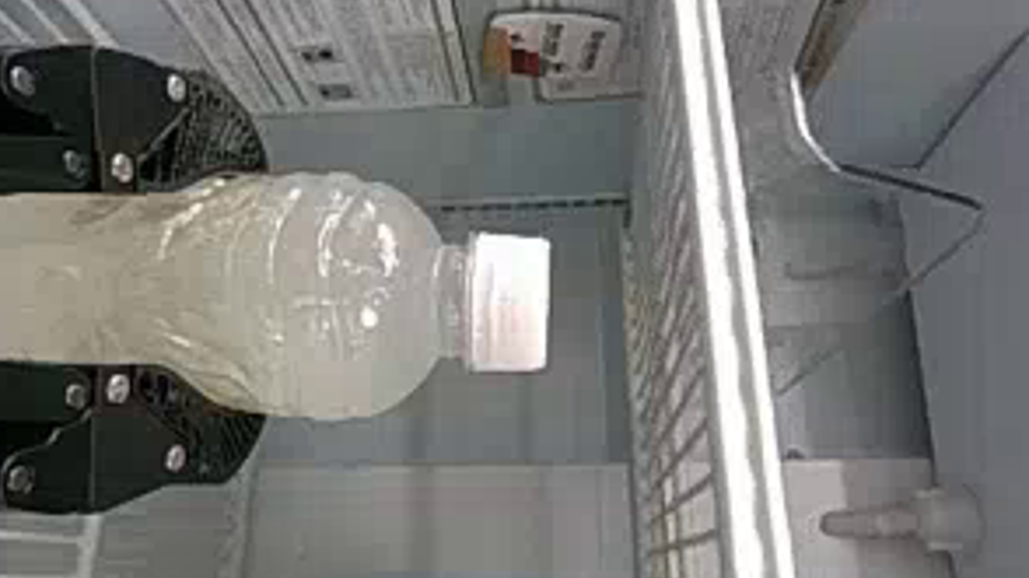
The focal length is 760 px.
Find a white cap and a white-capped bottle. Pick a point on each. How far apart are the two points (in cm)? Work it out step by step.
White cap: pixel (505, 260), depth ≈ 16.4 cm
White-capped bottle: pixel (281, 285), depth ≈ 14.7 cm
Difference across the image ≈ 4.4 cm
Depth difference = 16.4 - 14.7 = 1.7 cm
Straight-line distance = √(difference across the image² + depth difference²) = √(4.4² + 1.7²) = 4.7 cm
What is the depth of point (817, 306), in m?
0.542
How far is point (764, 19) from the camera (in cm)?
38.4
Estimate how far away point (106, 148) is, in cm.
13.7
